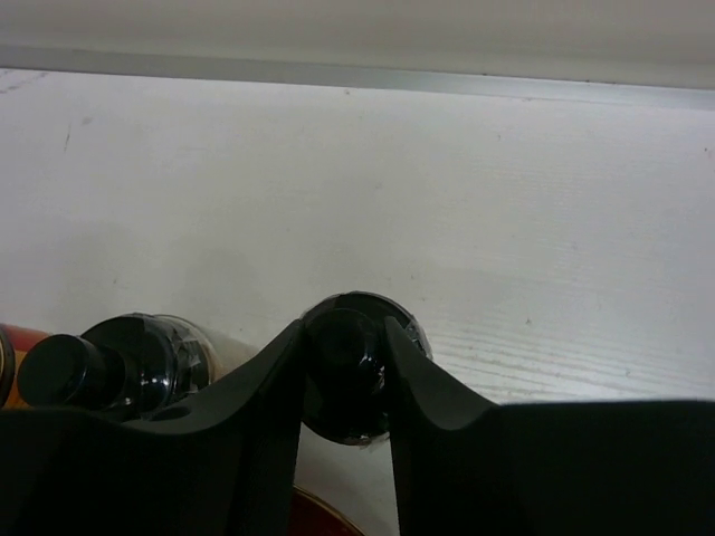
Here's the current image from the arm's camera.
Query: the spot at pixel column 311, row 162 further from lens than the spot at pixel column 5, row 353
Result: yes
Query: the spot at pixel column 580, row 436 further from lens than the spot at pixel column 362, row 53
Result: no
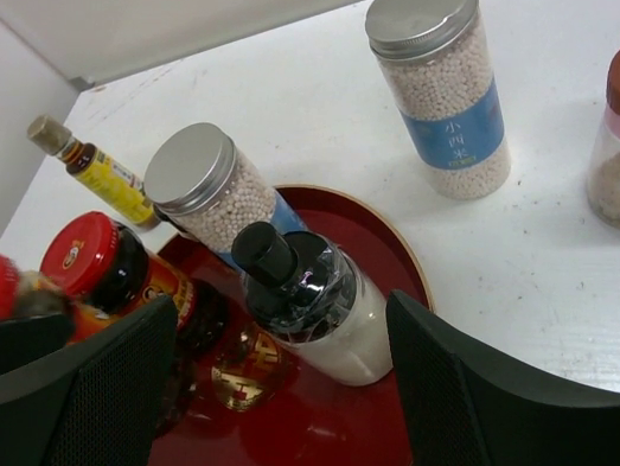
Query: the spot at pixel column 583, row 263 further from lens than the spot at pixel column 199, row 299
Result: no
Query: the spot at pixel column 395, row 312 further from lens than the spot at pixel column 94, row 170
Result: no
